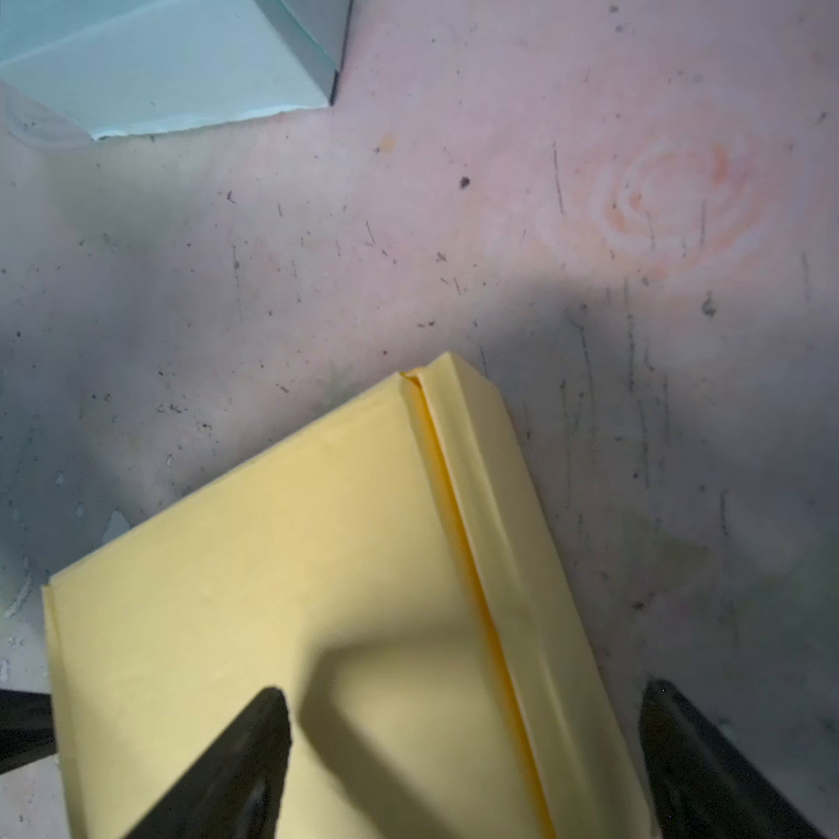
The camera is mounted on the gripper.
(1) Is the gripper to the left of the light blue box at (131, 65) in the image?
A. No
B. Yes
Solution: A.
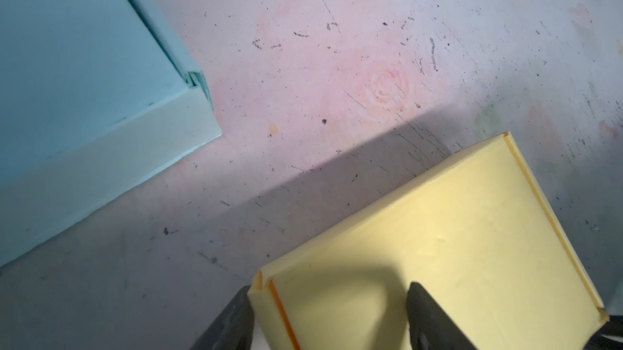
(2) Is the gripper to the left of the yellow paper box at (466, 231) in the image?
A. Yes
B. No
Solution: A.
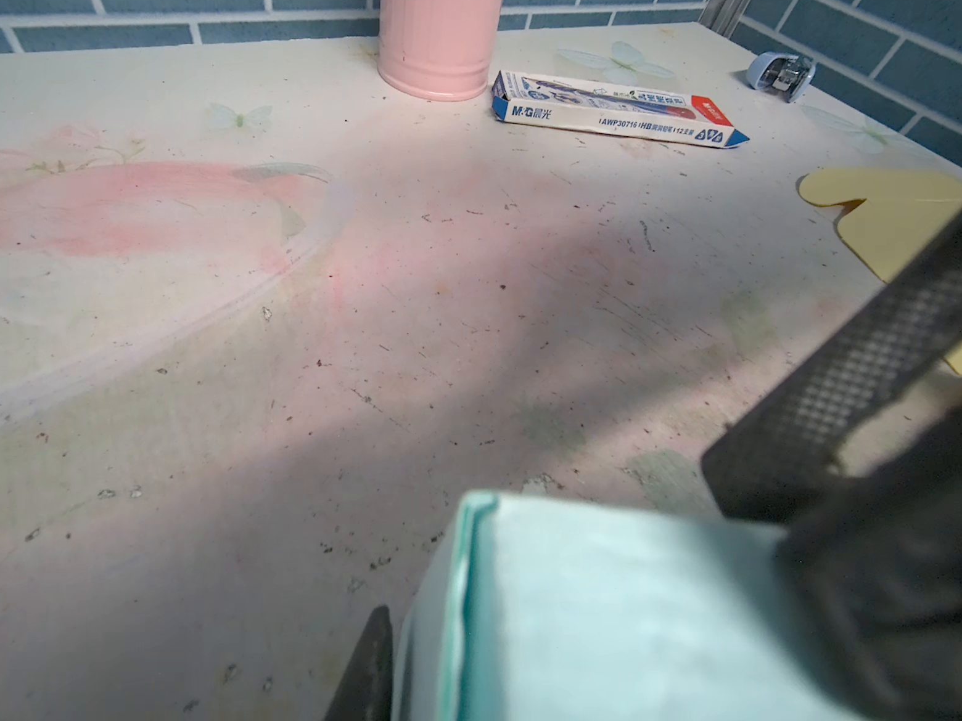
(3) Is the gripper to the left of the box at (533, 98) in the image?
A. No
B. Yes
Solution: B.
